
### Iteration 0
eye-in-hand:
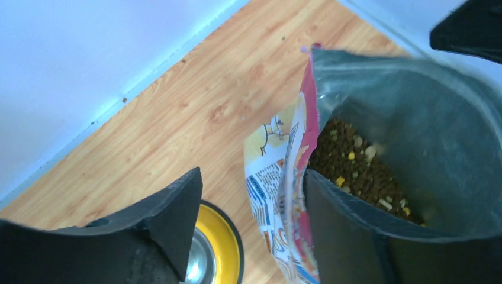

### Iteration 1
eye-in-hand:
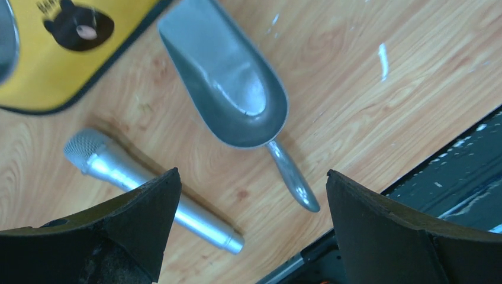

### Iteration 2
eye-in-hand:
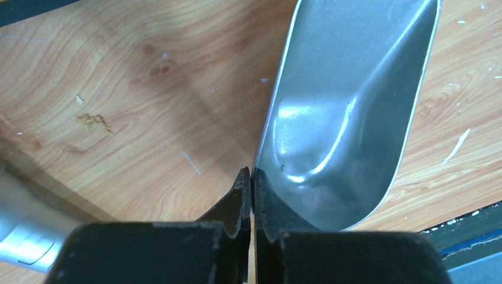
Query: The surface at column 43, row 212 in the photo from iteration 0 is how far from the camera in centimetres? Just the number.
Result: 47.1
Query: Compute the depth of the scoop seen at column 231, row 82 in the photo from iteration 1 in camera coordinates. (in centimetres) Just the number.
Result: 24.1
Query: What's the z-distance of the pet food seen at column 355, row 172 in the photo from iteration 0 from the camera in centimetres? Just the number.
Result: 32.7
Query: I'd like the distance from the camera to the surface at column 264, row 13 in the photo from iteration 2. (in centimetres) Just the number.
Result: 11.7
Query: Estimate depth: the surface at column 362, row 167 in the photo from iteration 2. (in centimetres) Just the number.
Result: 15.0
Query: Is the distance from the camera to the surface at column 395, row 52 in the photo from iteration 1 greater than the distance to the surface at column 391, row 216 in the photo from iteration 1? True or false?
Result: True.
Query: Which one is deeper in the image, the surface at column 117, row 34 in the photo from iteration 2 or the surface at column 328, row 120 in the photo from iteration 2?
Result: surface at column 328, row 120 in the photo from iteration 2
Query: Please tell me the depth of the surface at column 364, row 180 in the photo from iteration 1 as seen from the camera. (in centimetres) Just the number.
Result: 28.9
